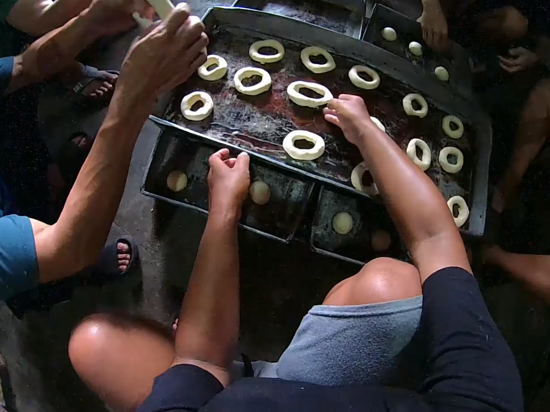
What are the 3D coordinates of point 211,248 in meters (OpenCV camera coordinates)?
(-0.087, 0.057, 0.367)

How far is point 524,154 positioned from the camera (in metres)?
0.615

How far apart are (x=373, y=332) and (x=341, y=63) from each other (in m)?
0.601

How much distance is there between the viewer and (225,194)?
390mm

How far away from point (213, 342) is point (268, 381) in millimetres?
100

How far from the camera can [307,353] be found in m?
0.361

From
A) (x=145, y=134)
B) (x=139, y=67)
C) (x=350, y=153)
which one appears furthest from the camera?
(x=145, y=134)

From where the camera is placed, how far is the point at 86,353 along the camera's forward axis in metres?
0.251

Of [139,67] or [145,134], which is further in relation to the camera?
[145,134]

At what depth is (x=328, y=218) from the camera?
624 millimetres

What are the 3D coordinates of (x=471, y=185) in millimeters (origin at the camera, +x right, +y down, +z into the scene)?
(510, -62, 579)

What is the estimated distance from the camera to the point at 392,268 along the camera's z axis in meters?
0.311

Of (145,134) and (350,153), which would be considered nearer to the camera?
(350,153)

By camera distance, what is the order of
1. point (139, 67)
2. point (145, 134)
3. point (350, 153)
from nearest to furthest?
point (139, 67) < point (350, 153) < point (145, 134)

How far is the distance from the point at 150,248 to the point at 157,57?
533 mm

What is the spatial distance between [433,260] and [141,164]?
69.4 cm

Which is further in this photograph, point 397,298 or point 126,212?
point 126,212

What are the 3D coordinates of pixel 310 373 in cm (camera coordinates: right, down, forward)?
(5.3, 25.3, 35.4)

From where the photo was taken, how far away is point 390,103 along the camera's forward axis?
0.622 m

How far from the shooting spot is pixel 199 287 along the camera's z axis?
352mm

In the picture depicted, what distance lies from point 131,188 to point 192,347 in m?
0.522

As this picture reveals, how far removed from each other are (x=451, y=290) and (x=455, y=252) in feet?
0.226

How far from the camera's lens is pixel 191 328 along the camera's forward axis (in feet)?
1.084
